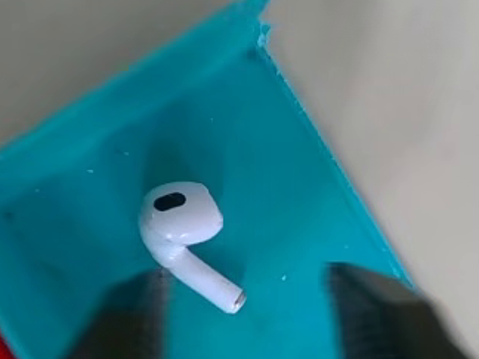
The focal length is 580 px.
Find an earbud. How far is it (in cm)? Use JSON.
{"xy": [182, 217], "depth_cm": 12.6}
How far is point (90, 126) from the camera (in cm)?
13.5
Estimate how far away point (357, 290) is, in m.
0.09
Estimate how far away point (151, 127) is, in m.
0.14
